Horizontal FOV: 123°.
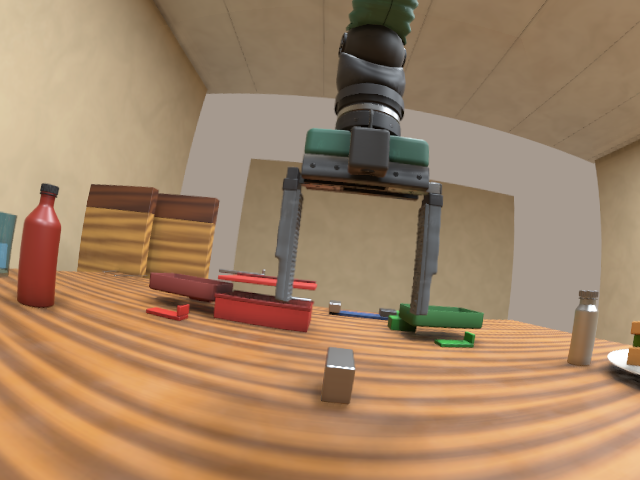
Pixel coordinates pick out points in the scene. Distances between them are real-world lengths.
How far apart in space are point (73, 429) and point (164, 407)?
0.073 m

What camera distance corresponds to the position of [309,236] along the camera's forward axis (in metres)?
5.238

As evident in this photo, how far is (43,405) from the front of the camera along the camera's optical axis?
11.0 centimetres

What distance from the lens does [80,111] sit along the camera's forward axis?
1.321 metres

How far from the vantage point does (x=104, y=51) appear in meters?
1.346

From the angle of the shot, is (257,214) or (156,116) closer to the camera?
(156,116)

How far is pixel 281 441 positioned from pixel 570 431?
0.230m

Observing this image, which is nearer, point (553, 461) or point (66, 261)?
point (553, 461)

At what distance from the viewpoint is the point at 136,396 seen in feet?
0.566

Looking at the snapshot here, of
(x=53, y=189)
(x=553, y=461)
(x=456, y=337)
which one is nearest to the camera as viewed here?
(x=553, y=461)

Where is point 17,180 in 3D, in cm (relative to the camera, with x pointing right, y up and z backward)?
(-157.1, 30.9, -95.2)

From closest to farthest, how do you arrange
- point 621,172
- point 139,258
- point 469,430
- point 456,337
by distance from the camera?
1. point 469,430
2. point 456,337
3. point 139,258
4. point 621,172

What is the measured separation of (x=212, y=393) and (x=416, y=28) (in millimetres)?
2583

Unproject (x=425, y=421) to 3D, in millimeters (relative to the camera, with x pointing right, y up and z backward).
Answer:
(86, -147, -200)

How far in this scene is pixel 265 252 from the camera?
17.119 feet

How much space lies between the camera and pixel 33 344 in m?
0.181

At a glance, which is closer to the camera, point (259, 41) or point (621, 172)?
point (259, 41)

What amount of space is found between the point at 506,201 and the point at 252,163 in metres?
5.144

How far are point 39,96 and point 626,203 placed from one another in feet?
18.438

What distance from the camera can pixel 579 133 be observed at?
2.517 metres

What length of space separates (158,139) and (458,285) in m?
5.212

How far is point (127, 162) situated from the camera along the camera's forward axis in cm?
194.8

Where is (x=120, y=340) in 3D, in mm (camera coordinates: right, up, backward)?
(-233, -117, -280)
